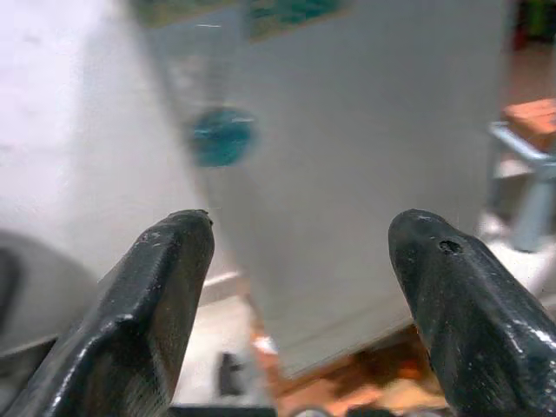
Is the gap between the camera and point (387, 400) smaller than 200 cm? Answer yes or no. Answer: yes
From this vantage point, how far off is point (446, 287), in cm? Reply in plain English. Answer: It's about 7.1 cm away.
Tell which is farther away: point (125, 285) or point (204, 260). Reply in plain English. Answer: Point (204, 260) is the farther one.
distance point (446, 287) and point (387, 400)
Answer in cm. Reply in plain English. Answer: roughly 90.3 cm
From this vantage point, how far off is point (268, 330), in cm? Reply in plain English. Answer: Point (268, 330) sits about 63.8 cm away.
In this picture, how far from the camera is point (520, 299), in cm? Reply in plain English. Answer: It's about 6.1 cm away.
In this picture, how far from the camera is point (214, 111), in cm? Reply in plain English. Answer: 40.5 cm.
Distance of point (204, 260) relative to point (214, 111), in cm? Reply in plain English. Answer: They're about 33.9 cm apart.
